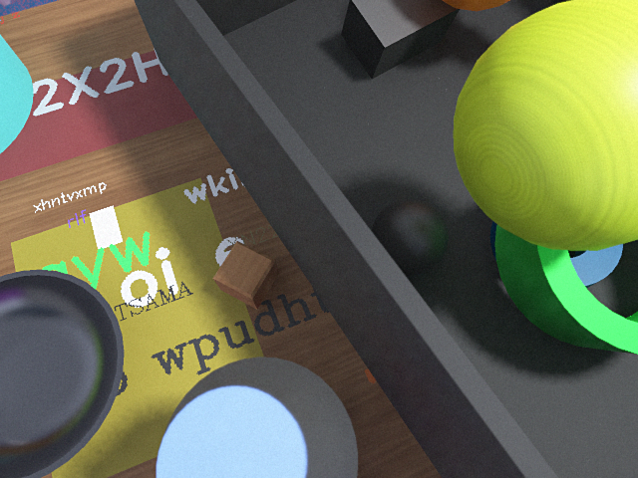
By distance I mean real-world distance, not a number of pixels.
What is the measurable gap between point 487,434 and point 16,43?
0.376 m

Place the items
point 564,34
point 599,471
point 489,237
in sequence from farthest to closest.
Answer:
point 489,237, point 599,471, point 564,34

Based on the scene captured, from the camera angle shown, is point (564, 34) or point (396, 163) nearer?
point (564, 34)

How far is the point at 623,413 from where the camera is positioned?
0.246m

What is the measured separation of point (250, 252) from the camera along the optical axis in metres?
0.258

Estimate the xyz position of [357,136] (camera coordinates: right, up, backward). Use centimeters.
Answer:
(2.4, 6.3, -30.8)

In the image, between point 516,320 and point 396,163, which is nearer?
point 516,320

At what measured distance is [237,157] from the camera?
264 millimetres

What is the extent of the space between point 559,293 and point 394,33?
17.6 centimetres

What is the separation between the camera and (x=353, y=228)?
0.157 meters

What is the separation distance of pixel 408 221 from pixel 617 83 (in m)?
0.120

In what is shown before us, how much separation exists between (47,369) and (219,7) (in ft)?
0.775

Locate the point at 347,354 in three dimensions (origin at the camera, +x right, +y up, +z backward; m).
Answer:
(0.015, -0.060, -0.261)

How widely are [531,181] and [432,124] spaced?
0.553ft

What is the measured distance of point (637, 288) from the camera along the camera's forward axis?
0.888 ft

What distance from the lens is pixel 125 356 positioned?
261 millimetres

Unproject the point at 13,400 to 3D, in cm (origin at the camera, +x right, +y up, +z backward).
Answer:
(-15.2, -8.1, -24.9)

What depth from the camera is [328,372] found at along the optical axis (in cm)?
25.7

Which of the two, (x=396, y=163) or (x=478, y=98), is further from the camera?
(x=396, y=163)

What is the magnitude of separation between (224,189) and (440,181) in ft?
0.420

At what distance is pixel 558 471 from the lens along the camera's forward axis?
0.776ft

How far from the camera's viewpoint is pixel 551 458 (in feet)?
0.783

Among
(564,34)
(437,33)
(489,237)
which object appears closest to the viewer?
(564,34)
